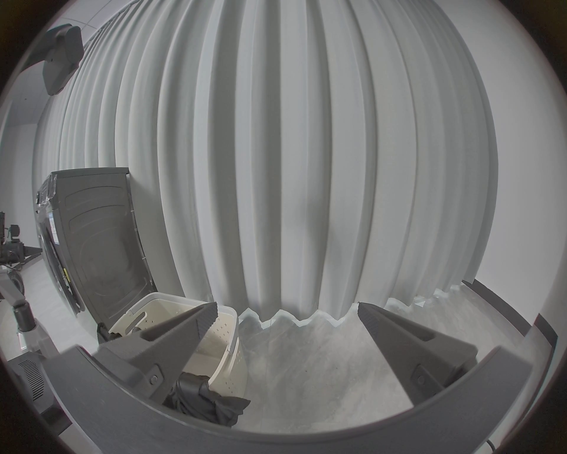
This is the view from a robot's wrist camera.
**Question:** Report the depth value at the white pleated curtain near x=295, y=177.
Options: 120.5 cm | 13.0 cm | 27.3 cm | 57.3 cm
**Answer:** 57.3 cm

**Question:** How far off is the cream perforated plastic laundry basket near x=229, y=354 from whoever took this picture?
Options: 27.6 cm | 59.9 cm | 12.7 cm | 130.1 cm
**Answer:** 27.6 cm

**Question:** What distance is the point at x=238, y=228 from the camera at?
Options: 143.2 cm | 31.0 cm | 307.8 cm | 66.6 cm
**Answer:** 66.6 cm

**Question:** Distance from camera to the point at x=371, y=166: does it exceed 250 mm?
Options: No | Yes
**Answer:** Yes

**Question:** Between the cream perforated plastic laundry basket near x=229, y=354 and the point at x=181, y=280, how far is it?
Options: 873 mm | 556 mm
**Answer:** 556 mm

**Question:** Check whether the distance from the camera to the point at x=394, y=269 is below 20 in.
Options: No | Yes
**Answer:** No

